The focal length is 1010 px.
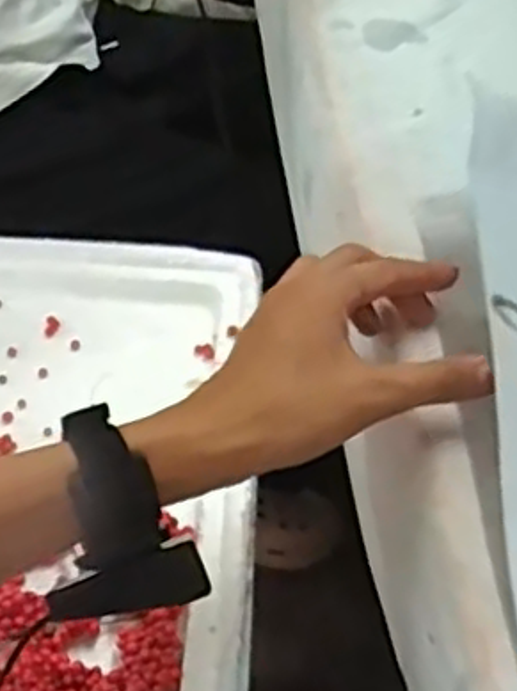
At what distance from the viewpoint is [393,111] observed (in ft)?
2.29

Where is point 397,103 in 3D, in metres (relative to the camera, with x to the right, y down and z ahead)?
(0.092, -0.162, 0.707)

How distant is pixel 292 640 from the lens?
1.23 meters

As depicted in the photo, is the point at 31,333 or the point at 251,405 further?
the point at 31,333

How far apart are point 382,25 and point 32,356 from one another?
365mm

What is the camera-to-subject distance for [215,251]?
2.697 ft

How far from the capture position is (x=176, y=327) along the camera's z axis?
2.690 ft

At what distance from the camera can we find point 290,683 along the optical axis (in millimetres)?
1191

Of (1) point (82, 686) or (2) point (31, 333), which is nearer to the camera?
(1) point (82, 686)

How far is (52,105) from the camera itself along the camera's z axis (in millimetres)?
915

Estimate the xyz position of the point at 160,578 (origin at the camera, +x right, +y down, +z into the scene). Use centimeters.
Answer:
(-4.3, 10.4, 44.2)

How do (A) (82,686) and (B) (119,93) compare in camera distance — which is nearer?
(A) (82,686)

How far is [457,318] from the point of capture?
1.740 feet

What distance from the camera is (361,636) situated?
3.895ft

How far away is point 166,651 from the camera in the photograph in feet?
1.88

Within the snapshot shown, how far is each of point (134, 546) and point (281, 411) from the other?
0.09 m

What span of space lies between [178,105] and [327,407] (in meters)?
0.62

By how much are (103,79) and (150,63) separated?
0.367 ft

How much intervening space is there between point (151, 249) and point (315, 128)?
18.7 cm

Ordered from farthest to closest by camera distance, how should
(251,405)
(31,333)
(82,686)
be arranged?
(31,333)
(82,686)
(251,405)

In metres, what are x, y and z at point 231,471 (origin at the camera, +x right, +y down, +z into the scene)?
(-0.012, 0.056, 0.448)

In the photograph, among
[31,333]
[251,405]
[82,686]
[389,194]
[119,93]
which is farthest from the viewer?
[119,93]

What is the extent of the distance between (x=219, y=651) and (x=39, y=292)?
1.218 feet
